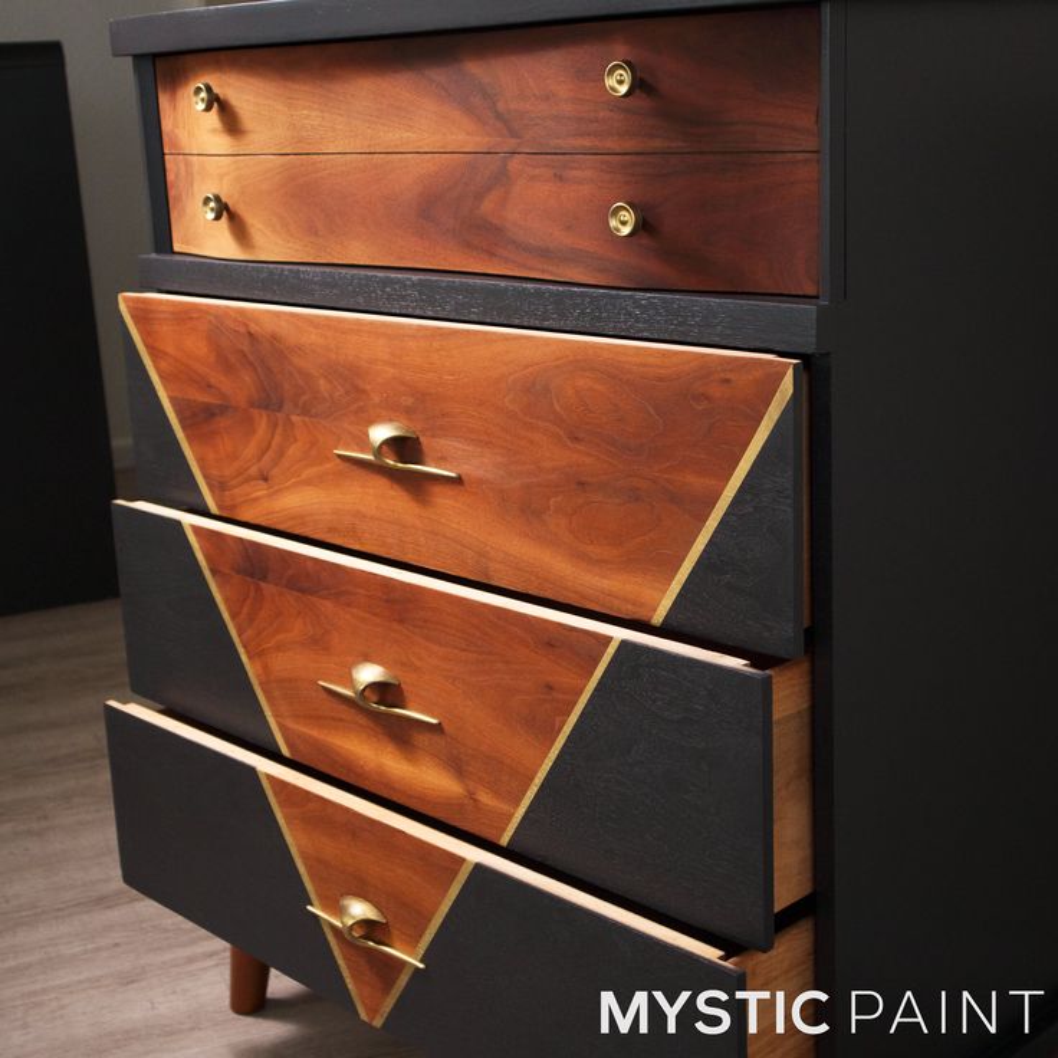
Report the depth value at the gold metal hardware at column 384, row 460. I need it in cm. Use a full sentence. The distance from the camera to the gold metal hardware at column 384, row 460 is 270.1 centimetres.
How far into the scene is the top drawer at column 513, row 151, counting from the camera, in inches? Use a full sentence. Seen from the camera, the top drawer at column 513, row 151 lies at a depth of 100.1 inches.
